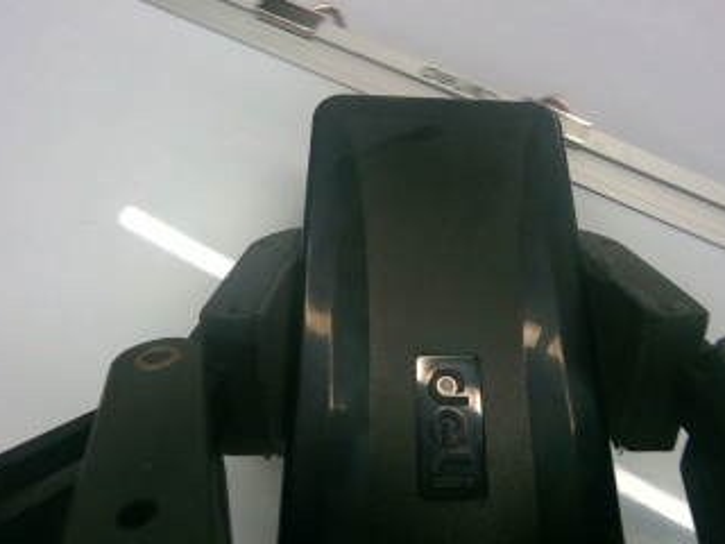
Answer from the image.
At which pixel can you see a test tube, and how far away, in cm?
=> Test tube not visible.
Can the camera see the black eraser right now?
=> Yep.
